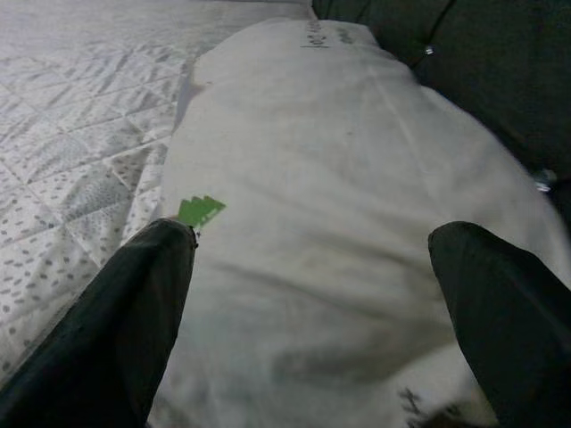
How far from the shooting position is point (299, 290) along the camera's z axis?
9.23 inches

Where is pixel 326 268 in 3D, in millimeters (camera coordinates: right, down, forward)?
(26, 37, 233)

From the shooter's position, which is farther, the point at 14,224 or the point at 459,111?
the point at 14,224

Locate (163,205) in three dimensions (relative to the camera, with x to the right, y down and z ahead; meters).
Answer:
(-0.104, -0.005, 0.312)

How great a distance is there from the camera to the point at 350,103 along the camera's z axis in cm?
31.8

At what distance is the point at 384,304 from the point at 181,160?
0.225m

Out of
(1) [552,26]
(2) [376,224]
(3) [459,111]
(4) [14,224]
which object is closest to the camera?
(2) [376,224]

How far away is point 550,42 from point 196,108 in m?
0.320

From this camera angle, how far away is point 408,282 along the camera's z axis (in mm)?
222

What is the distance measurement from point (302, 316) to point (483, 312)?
0.165 meters

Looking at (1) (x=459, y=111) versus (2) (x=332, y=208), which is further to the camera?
(1) (x=459, y=111)

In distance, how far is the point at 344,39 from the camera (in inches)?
18.00

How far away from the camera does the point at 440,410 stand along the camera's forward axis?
245 mm

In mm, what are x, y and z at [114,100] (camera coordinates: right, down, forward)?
(-321, -209, 682)

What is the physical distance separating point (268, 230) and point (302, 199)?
0.033 metres

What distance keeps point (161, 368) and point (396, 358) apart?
0.199m

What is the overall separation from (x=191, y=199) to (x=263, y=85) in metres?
0.147

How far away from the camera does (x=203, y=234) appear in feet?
0.867

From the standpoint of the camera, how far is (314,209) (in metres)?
0.249

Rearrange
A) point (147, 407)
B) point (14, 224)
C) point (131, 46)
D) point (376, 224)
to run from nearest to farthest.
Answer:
1. point (147, 407)
2. point (376, 224)
3. point (14, 224)
4. point (131, 46)

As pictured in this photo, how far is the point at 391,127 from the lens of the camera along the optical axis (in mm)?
292

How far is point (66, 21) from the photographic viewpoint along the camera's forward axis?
1.006m
